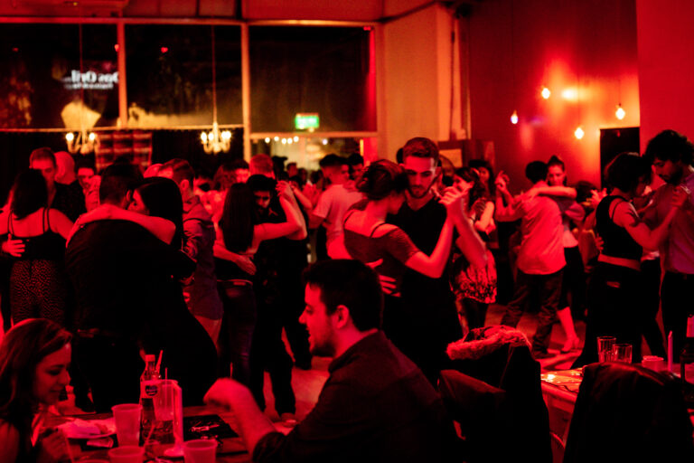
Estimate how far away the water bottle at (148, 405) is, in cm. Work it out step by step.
Endpoints: (153, 354), (143, 444)
Real span ≈ 29.4 cm
Span in the image = sqrt((153 - 143)^2 + (444 - 354)^2) = 91 px
Focal length ≈ 840 px
Depth = focal length * real span / span in the image = 840 * 29.4 / 91 = 271.4 cm
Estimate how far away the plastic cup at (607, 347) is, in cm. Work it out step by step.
Endpoints: (606, 336), (606, 361)
Real span ≈ 10.3 cm
Span in the image = 361 - 336 = 25 px
Depth = focal length * real span / span in the image = 840 * 10.3 / 25 = 346.1 cm
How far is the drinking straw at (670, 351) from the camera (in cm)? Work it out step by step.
Endpoints: (670, 331), (670, 372)
Real span ≈ 15.6 cm
Span in the image = 372 - 331 = 41 px
Depth = focal length * real span / span in the image = 840 * 15.6 / 41 = 319.6 cm
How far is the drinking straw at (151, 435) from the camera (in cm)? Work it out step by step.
Endpoints: (152, 422), (155, 443)
Real span ≈ 6.7 cm
Span in the image = sqrt((155 - 152)^2 + (443 - 422)^2) = 21 px
Depth = focal length * real span / span in the image = 840 * 6.7 / 21 = 268.0 cm
